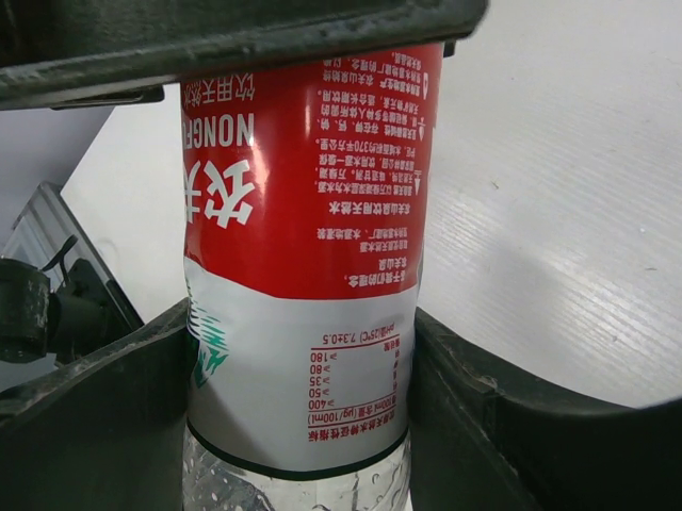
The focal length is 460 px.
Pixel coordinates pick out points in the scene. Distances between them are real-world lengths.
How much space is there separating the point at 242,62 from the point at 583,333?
0.288 meters

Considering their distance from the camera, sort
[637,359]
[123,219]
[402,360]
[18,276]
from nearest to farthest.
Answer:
[402,360], [637,359], [18,276], [123,219]

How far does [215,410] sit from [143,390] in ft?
0.060

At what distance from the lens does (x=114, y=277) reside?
0.520 meters

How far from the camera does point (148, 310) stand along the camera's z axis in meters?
0.477

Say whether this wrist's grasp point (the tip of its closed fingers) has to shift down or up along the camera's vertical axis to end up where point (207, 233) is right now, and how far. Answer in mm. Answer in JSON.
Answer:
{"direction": "up", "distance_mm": 22}

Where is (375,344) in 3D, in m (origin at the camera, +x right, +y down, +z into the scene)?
(0.007, 0.019, 0.099)

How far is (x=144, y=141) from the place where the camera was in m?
0.558

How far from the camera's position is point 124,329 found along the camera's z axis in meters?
0.478

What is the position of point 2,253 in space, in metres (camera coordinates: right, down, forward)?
(-0.518, -0.002, 0.661)

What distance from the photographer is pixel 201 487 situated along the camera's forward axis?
10.4 centimetres

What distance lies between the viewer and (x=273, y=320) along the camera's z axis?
0.302 feet

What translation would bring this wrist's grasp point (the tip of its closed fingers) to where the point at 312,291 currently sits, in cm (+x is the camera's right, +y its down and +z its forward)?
(0.8, -1.1, -5.8)

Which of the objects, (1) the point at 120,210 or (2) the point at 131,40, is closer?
(2) the point at 131,40

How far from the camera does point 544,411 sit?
6.3cm

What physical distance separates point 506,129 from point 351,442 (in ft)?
0.999

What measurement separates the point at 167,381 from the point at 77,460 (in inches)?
1.59

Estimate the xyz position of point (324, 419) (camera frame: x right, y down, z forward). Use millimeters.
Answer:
(-4, 35, 97)

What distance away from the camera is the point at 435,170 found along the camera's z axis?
0.364 metres

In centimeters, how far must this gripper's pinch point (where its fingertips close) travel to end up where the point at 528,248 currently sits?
22.0

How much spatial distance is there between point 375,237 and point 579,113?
0.293 meters

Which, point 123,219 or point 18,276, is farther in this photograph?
point 123,219

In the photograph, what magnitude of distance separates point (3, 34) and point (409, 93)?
7.0 cm

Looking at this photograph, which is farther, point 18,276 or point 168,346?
point 18,276

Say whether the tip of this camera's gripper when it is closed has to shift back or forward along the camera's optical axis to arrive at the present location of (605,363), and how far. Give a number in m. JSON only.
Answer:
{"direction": "forward", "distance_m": 0.132}

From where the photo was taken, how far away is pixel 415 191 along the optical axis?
0.333 ft

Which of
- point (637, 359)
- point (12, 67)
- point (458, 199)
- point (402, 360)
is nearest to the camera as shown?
point (12, 67)
